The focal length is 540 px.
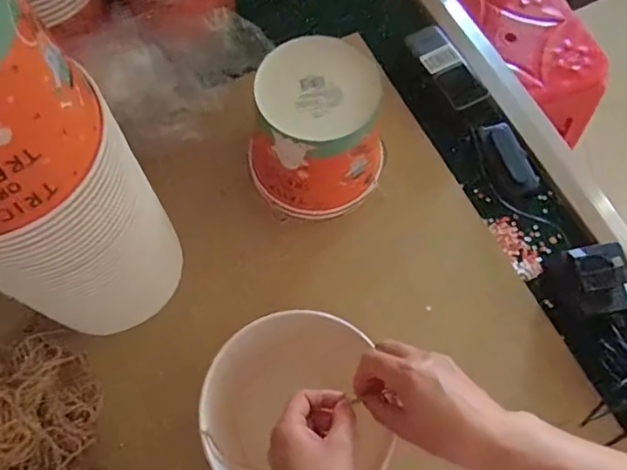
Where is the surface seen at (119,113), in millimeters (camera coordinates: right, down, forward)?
(-219, -137, 613)

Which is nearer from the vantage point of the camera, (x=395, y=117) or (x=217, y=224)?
(x=217, y=224)

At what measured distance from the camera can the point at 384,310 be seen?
625 mm

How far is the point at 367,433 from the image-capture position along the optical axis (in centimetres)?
48.4

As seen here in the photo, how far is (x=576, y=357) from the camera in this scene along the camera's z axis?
1.997 ft

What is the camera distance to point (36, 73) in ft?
0.999

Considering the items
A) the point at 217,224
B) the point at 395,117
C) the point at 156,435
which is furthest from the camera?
the point at 395,117

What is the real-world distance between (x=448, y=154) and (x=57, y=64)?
49.3 cm

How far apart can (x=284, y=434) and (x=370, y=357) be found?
8.7 cm

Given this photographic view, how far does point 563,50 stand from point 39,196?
95.2 centimetres

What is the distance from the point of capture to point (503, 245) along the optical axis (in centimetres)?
66.5

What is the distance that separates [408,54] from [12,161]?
0.555 m

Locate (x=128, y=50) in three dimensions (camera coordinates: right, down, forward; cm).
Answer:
(-20.5, -20.5, 60.2)

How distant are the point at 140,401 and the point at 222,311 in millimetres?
129

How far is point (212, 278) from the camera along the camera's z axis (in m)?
0.629

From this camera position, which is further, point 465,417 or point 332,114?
point 332,114

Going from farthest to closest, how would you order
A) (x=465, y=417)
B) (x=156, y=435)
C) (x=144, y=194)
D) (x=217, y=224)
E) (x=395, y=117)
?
(x=395, y=117), (x=217, y=224), (x=156, y=435), (x=144, y=194), (x=465, y=417)

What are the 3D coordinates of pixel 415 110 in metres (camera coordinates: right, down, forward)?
(0.136, -0.166, 0.721)

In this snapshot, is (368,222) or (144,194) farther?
(368,222)

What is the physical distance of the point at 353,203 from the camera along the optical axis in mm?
650

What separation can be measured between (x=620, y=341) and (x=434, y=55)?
40.5 cm

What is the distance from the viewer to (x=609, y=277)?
23.40 inches

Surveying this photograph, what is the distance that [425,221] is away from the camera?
0.649 m
